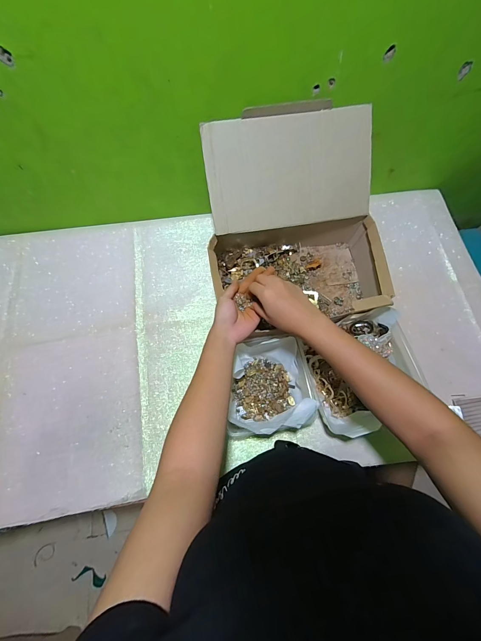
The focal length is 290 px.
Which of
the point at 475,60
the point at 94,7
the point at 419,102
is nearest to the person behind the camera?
the point at 94,7

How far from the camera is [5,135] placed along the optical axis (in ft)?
1.62

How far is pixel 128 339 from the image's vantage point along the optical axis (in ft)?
1.98

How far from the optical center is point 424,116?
0.58 meters

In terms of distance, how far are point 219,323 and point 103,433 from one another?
314mm

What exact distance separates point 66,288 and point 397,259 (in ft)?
2.49

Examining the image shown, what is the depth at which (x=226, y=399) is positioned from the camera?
0.40m

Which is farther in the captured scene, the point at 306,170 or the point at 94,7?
the point at 306,170

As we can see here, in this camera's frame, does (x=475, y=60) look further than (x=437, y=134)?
No

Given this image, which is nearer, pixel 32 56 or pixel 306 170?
pixel 32 56

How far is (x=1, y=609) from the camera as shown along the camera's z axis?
3.473 ft

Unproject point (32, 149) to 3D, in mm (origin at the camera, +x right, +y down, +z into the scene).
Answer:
(-382, -314, 526)

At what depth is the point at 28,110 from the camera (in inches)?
18.22

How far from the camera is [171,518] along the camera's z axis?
0.25m

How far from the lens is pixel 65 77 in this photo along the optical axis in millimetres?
431

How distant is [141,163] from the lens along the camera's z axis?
57.6 centimetres

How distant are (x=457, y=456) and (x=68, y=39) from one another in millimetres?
707

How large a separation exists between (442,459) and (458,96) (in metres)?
0.65

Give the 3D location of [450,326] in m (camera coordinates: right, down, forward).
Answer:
(0.437, 0.012, 0.597)

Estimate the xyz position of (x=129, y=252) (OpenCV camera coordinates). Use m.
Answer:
(-0.261, -0.160, 0.675)

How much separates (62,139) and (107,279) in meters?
0.27

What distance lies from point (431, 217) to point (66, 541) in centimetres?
165.9

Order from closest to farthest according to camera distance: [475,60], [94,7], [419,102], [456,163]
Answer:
[94,7], [475,60], [419,102], [456,163]
